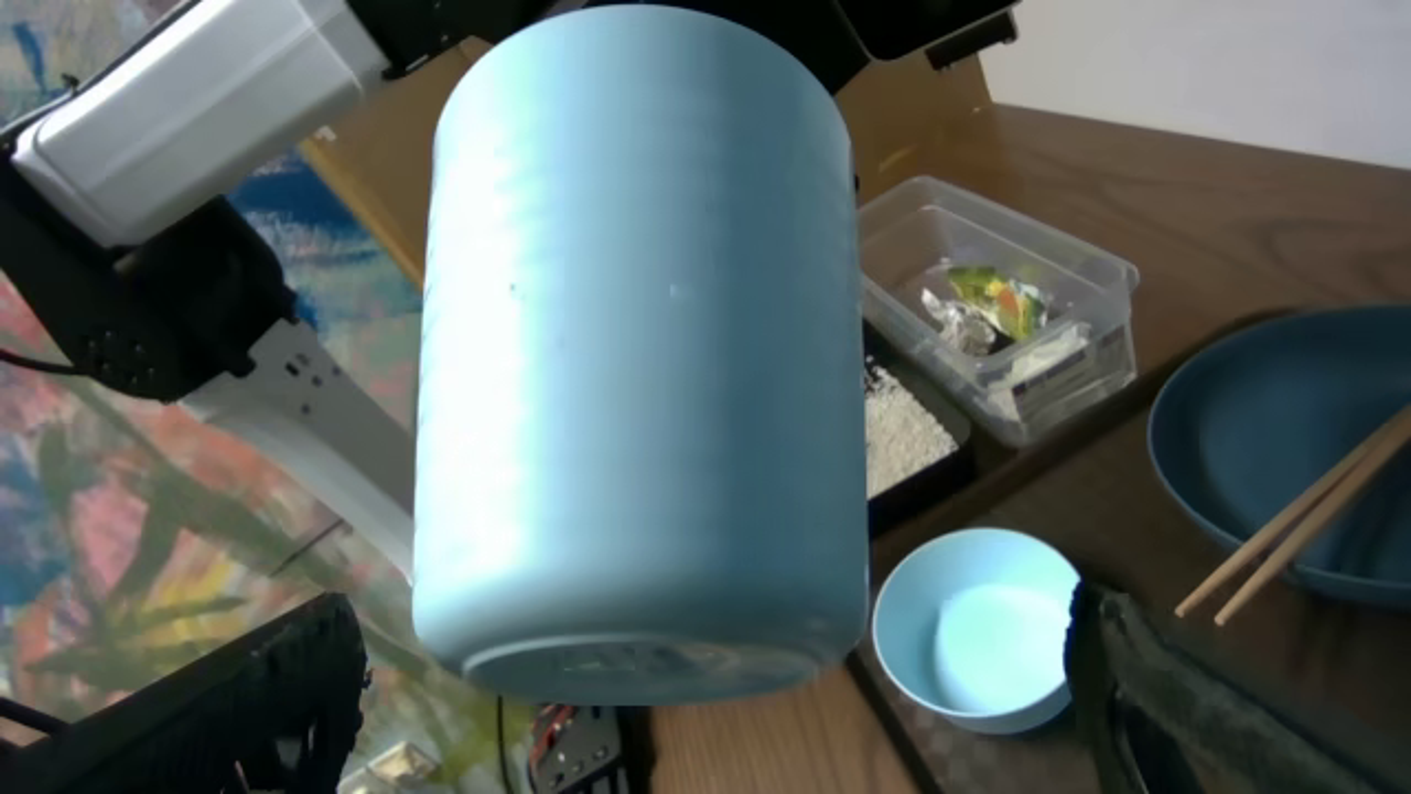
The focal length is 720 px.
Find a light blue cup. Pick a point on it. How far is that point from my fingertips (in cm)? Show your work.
Where the fingertips would meet: at (697, 656), depth ≈ 9.5 cm
Light blue cup: at (977, 594), depth ≈ 45.1 cm
Ahead = object depth − fingertip depth = 45.1 − 9.5 = 35.6 cm
Right of the fingertips ≈ 17.7 cm
Down from the fingertips ≈ 9.2 cm
Distance = √(ahead² + right² + down²) = √(35.6² + 17.7² + 9.2²) = 40.8 cm
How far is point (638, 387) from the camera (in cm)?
8.5
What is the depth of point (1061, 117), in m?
0.892
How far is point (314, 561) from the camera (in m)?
1.141
